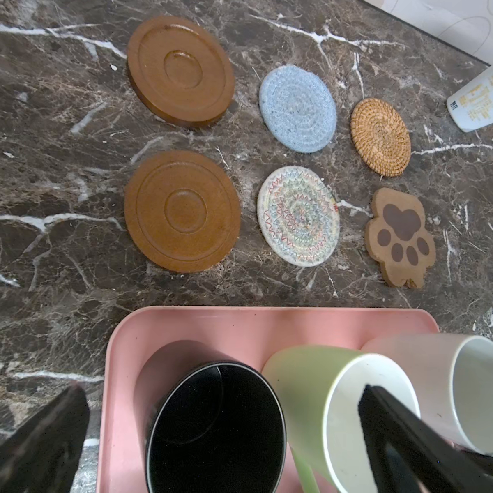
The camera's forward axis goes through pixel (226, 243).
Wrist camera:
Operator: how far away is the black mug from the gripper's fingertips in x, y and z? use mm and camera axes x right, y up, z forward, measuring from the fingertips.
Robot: -14, -75, 137
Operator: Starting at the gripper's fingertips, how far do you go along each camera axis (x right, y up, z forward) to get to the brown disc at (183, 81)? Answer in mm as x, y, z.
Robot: -42, 207, 185
